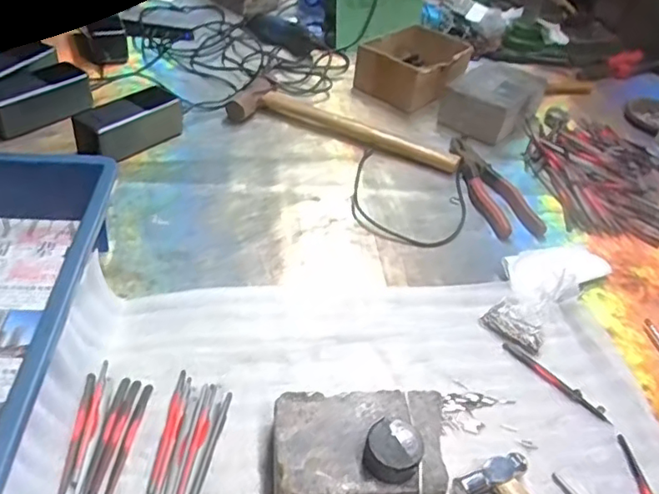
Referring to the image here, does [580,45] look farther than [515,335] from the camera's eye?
Yes

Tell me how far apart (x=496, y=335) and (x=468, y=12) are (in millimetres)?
887

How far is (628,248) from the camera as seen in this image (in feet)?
2.247

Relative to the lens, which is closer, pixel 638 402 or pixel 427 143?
pixel 638 402

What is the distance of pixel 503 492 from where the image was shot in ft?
1.392

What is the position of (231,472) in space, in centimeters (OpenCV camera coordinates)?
(-7.1, 16.4, 42.9)

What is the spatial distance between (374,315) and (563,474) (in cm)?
20.8

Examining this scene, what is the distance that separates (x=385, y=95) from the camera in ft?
3.015

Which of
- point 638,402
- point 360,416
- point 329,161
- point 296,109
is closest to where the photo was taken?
point 360,416

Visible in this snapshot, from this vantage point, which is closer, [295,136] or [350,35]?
[295,136]

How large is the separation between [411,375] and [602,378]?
0.569 feet

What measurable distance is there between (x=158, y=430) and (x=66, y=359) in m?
0.089

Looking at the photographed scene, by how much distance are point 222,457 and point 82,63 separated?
0.688m

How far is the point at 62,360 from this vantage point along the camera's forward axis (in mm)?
448

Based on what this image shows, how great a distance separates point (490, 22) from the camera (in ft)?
3.764

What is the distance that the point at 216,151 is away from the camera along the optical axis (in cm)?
75.9

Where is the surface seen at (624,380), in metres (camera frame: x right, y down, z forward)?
(0.266, 0.120, 0.531)

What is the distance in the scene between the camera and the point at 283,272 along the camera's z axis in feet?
1.980

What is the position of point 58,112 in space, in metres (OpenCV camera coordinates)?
(-0.350, -0.174, 0.761)

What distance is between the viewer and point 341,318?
0.555 m

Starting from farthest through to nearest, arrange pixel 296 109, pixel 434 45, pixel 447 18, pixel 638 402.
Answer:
1. pixel 447 18
2. pixel 434 45
3. pixel 296 109
4. pixel 638 402

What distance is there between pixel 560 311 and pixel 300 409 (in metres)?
0.298

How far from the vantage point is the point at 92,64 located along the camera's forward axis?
0.880 metres
